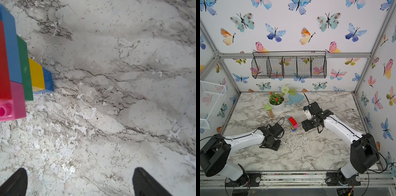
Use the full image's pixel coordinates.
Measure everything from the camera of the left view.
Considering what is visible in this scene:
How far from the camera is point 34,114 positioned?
21.0 centimetres

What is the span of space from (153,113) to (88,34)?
16.0cm

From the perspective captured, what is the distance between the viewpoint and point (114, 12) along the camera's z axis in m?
0.221

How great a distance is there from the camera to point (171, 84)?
22.0 cm

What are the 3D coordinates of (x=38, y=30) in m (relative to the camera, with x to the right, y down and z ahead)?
(-0.105, -0.112, 0.216)

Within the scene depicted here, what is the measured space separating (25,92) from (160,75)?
0.650 ft

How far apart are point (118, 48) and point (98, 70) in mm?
45

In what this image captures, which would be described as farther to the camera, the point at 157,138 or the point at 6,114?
the point at 157,138

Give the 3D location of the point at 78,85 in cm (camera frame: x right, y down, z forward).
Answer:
(-3.5, -2.0, 21.5)

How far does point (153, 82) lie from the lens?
21.9 centimetres

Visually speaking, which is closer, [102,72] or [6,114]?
[6,114]

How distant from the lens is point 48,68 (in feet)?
0.702

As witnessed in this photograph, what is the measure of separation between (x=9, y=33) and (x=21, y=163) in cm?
20.3

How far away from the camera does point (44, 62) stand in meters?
0.214

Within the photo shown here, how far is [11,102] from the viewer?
0.322 feet

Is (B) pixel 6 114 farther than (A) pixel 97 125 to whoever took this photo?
No

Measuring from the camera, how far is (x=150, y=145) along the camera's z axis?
21.6 cm

